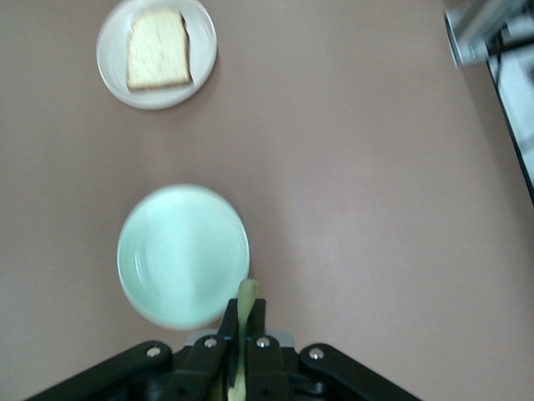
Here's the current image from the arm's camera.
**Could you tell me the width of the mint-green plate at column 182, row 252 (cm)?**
19.7

